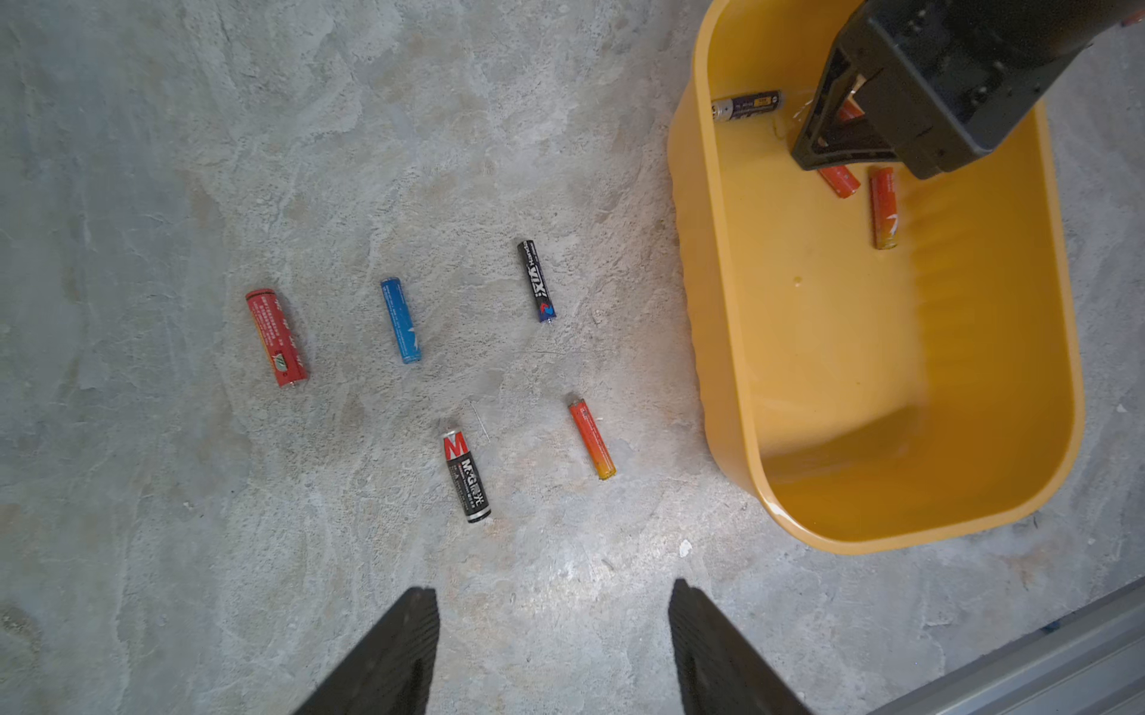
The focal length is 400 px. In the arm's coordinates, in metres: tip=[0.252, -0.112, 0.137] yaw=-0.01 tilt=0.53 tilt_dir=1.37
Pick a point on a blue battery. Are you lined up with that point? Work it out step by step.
Blue battery: pixel (391, 286)
Spot straight below the gripper: (534, 480)
Offset right in the picture ≈ -0.074 m
Offset up in the picture ≈ 0.096 m
Picture right, in the arm's axes = (cos(yaw), sin(yaw)) = (cos(-0.01), sin(-0.01)) = (1.000, -0.010)
Picture up, in the arm's axes = (-sin(yaw), cos(yaw)) = (0.010, 1.000)
Move = offset right × picture right + offset up × picture up = -0.074 × (1.000, -0.010) + 0.096 × (0.010, 1.000) = (-0.073, 0.097) m
Goal = tip + move = (0.252, -0.112) + (-0.073, 0.097) = (0.179, -0.015) m
Length of the move = √((-0.073)² + 0.097²) = 0.121 m
Lined up (within 0.02 m)? 0.121 ≥ 0.02, so no
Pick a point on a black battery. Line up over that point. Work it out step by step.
Black battery: pixel (459, 460)
Spot straight below the gripper: (534, 480)
Offset right in the picture ≈ -0.038 m
Offset up in the picture ≈ 0.013 m
Picture right, in the arm's axes = (cos(yaw), sin(yaw)) = (cos(-0.01), sin(-0.01)) = (1.000, -0.010)
Picture up, in the arm's axes = (-sin(yaw), cos(yaw)) = (0.010, 1.000)
Move = offset right × picture right + offset up × picture up = -0.038 × (1.000, -0.010) + 0.013 × (0.010, 1.000) = (-0.038, 0.013) m
Goal = tip + move = (0.252, -0.112) + (-0.038, 0.013) = (0.214, -0.099) m
Length of the move = √((-0.038)² + 0.013²) = 0.040 m
Lined up before the move (within 0.02 m)? 0.040 ≥ 0.02, so no
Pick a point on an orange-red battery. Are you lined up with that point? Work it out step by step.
Orange-red battery: pixel (264, 306)
Spot straight below the gripper: (534, 480)
Offset right in the picture ≈ -0.134 m
Offset up in the picture ≈ 0.086 m
Picture right, in the arm's axes = (cos(yaw), sin(yaw)) = (cos(-0.01), sin(-0.01)) = (1.000, -0.010)
Picture up, in the arm's axes = (-sin(yaw), cos(yaw)) = (0.010, 1.000)
Move = offset right × picture right + offset up × picture up = -0.134 × (1.000, -0.010) + 0.086 × (0.010, 1.000) = (-0.133, 0.087) m
Goal = tip + move = (0.252, -0.112) + (-0.133, 0.087) = (0.119, -0.025) m
Length of the move = √((-0.133)² + 0.087²) = 0.159 m
Lined up (within 0.02 m)? 0.159 ≥ 0.02, so no
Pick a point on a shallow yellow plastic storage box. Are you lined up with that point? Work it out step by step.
Shallow yellow plastic storage box: pixel (888, 370)
Spot straight below the gripper: (534, 480)
Offset right in the picture ≈ 0.213 m
Offset up in the picture ≈ 0.057 m
Picture right, in the arm's axes = (cos(yaw), sin(yaw)) = (cos(-0.01), sin(-0.01)) = (1.000, -0.010)
Picture up, in the arm's axes = (-sin(yaw), cos(yaw)) = (0.010, 1.000)
Move = offset right × picture right + offset up × picture up = 0.213 × (1.000, -0.010) + 0.057 × (0.010, 1.000) = (0.214, 0.055) m
Goal = tip + move = (0.252, -0.112) + (0.214, 0.055) = (0.466, -0.057) m
Length of the move = √(0.214² + 0.055²) = 0.221 m
Lined up (within 0.02 m)? 0.221 ≥ 0.02, so no
